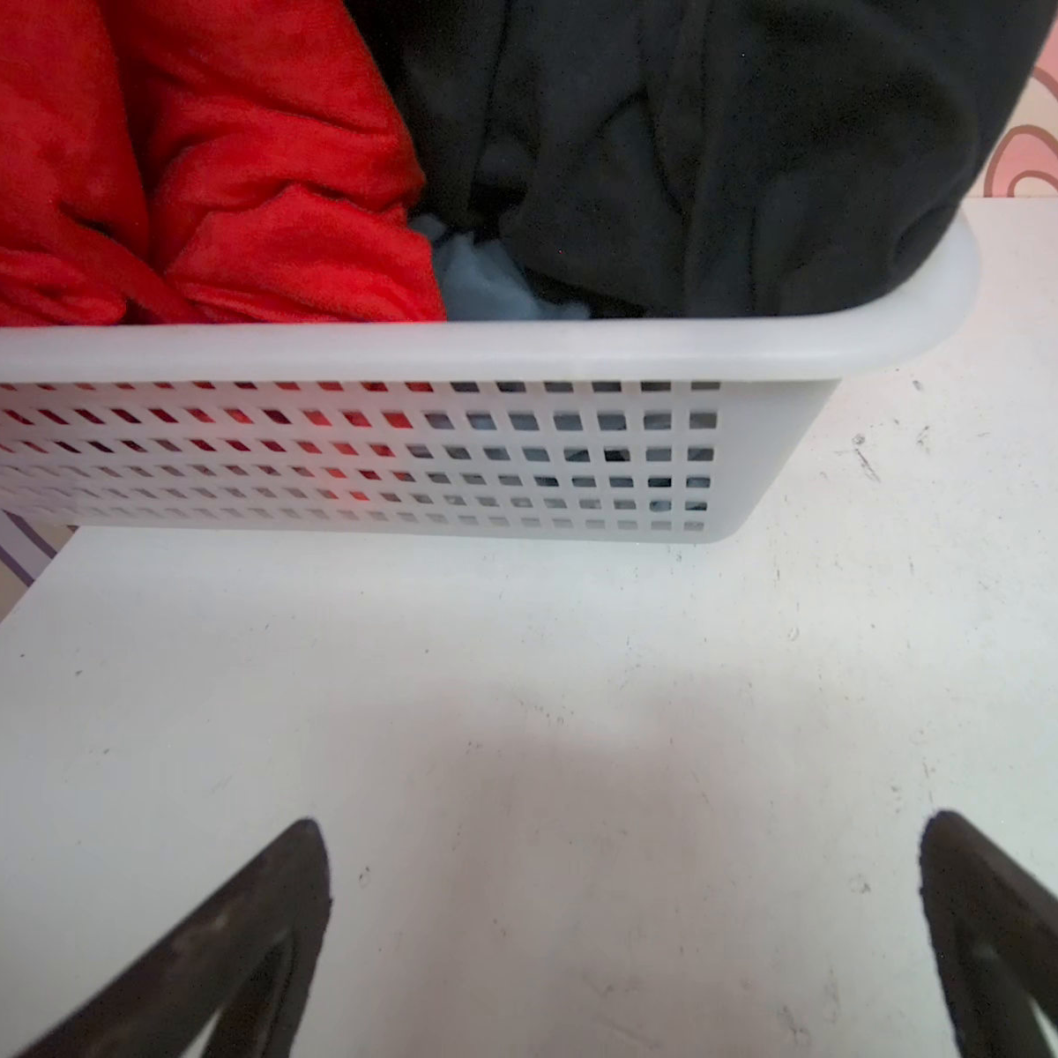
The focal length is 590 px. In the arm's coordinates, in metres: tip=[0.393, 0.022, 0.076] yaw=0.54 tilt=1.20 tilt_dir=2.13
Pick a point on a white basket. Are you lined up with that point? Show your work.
White basket: at (631, 428)
Going straight down, the gripper lands at: (622, 941)
Offset right in the picture ≈ 0.006 m
Offset up in the picture ≈ 0.082 m
Picture right, in the arm's axes = (cos(yaw), sin(yaw)) = (cos(0.54), sin(0.54)) = (0.858, 0.514)
Picture up, in the arm's axes = (-sin(yaw), cos(yaw)) = (-0.514, 0.858)
Move = offset right × picture right + offset up × picture up = 0.006 × (0.858, 0.514) + 0.082 × (-0.514, 0.858) = (-0.037, 0.073) m
Target = tip + move = (0.393, 0.022) + (-0.037, 0.073) = (0.356, 0.095) m
Distance to move = √((-0.037)² + 0.073²) = 0.082 m
Lined up (within 0.02 m)? 0.082 ≥ 0.02, so no
